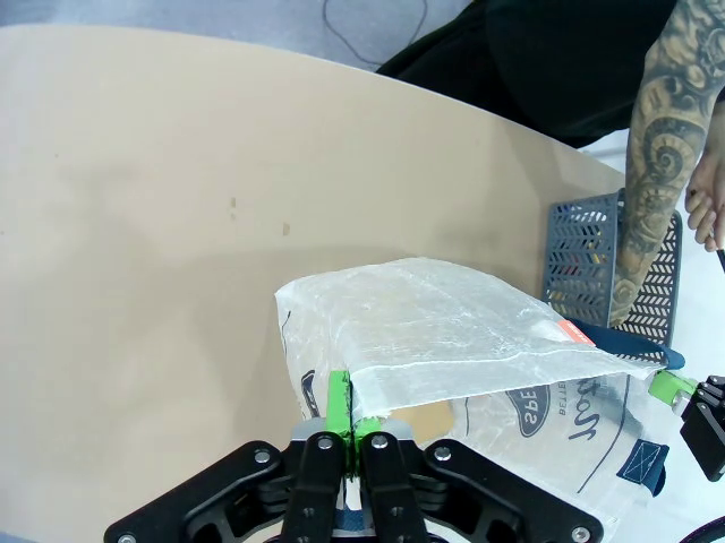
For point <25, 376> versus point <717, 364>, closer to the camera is point <25, 376>.
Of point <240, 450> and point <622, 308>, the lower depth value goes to point <240, 450>.
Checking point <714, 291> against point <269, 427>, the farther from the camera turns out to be point <714, 291>.
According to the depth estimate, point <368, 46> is 131.0 centimeters from the camera.
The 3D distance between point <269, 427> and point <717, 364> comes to 122.8 centimeters.
